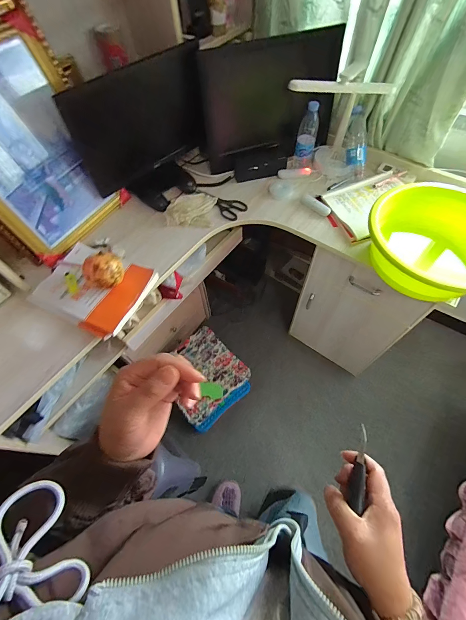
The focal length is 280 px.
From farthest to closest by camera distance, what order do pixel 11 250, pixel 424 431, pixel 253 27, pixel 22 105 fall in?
pixel 424 431
pixel 253 27
pixel 11 250
pixel 22 105

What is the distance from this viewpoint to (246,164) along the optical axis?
1048mm

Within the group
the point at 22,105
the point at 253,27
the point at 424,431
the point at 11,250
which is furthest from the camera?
the point at 424,431

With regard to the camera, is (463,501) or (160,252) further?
(463,501)

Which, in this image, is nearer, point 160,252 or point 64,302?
point 64,302

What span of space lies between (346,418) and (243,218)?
1.153 m

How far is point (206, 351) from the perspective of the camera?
1.286m

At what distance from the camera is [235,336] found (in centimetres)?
166.6

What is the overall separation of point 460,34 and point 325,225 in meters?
0.551

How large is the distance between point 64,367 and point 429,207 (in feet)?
3.602

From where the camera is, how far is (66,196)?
87.1 centimetres

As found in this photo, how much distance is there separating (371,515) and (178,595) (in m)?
0.223

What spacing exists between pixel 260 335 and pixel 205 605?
1.497m

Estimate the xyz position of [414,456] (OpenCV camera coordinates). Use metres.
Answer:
(0.936, 0.756, 1.470)

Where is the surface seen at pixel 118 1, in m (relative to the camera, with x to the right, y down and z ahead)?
(-0.332, -0.897, 0.827)

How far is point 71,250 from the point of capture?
0.878 metres

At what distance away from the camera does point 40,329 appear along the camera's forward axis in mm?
774

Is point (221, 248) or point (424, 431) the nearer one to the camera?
point (221, 248)

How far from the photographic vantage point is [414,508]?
1.269 m

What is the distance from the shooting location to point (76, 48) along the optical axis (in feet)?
2.639

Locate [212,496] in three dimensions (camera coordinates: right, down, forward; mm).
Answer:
(-85, 785, 1195)

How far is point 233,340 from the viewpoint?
166.3 centimetres

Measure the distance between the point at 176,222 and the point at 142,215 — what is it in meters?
0.132
